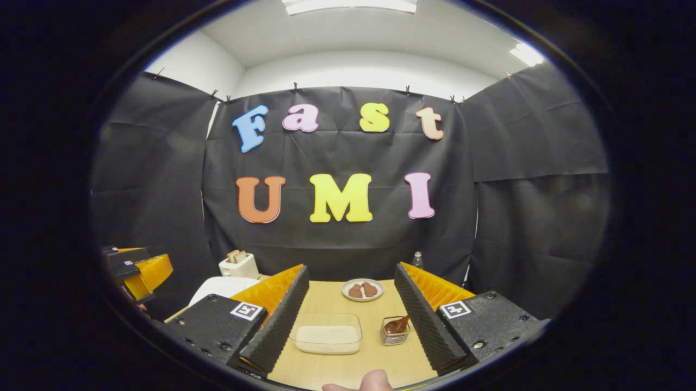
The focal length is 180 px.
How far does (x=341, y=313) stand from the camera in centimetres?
56.0

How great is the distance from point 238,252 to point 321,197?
0.59 meters

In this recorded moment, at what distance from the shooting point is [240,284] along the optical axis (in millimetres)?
457

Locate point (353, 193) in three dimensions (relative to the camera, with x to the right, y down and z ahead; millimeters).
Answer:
(26, -38, 1025)

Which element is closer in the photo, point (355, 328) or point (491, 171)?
point (355, 328)

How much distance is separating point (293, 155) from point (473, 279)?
5.137 feet

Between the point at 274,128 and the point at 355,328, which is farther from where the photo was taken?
the point at 274,128

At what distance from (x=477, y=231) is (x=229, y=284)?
55.83 inches

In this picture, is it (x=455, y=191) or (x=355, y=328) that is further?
(x=455, y=191)

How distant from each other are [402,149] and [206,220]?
1.34 m

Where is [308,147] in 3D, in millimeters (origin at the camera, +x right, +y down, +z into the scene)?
(-256, -361, 1020)

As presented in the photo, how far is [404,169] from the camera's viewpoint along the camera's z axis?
104.8 cm

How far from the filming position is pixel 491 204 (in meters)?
0.86

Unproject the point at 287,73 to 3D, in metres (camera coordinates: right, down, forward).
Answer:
(-0.498, -1.159, 0.989)

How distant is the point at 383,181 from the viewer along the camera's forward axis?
1.04m

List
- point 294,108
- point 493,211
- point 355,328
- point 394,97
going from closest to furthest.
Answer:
point 355,328 < point 493,211 < point 294,108 < point 394,97

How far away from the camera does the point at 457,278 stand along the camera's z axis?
3.168ft

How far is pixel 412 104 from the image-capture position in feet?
3.68

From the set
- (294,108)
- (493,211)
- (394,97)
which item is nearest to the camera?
(493,211)

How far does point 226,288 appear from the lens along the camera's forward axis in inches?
16.15

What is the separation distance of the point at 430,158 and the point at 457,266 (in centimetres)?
87.8

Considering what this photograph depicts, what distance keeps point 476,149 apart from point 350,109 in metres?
0.98

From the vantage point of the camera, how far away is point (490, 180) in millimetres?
884
